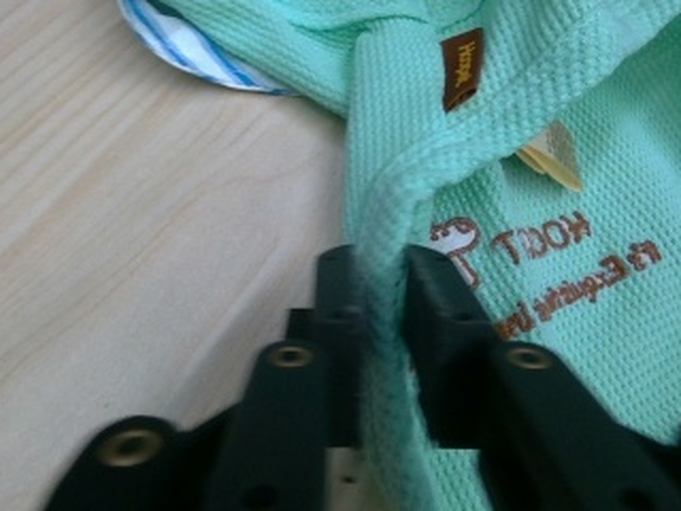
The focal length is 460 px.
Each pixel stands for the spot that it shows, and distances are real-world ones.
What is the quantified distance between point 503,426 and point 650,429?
0.208 feet

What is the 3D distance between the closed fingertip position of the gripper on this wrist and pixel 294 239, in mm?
34

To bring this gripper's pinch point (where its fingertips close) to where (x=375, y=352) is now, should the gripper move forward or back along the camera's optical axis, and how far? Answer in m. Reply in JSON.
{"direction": "back", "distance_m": 0.021}

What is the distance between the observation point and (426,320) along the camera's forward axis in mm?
81

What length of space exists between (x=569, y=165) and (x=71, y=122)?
5.89 inches

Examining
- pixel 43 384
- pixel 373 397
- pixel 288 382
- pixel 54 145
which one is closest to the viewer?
pixel 288 382

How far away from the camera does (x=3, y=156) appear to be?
136 millimetres

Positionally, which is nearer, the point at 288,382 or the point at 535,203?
the point at 288,382

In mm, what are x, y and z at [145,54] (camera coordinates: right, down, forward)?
(-66, -68, 155)

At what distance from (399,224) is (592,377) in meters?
0.058

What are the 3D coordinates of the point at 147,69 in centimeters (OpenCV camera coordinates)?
(-6.4, -6.2, 15.2)

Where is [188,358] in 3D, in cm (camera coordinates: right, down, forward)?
(-4.0, 2.7, 12.0)

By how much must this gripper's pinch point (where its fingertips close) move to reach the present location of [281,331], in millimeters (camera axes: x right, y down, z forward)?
(-25, 13, 11)

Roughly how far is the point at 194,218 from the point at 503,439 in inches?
4.03

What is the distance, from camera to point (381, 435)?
91 millimetres

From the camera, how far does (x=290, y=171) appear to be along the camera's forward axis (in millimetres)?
143

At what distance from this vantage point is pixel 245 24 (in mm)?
141

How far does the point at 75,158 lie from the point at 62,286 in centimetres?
4.0

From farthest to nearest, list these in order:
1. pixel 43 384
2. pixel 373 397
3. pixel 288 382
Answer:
pixel 43 384, pixel 373 397, pixel 288 382

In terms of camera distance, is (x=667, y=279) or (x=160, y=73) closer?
(x=667, y=279)

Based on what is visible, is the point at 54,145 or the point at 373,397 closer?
the point at 373,397

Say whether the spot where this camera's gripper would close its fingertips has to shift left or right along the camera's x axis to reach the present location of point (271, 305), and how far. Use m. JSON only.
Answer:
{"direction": "left", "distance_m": 0.029}

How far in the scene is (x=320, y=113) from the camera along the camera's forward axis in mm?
151

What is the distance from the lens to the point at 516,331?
10.3 cm

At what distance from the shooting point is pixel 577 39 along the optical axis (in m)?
0.109

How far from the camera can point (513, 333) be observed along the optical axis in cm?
10.2

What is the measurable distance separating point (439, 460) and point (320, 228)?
0.231ft
